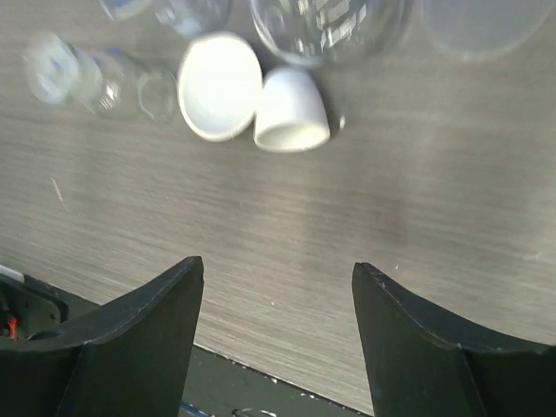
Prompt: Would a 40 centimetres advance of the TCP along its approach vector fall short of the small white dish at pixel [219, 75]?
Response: no

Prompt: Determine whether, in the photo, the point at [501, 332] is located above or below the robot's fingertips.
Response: below

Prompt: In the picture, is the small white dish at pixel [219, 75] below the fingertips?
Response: no

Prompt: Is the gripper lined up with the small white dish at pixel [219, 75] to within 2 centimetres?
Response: no

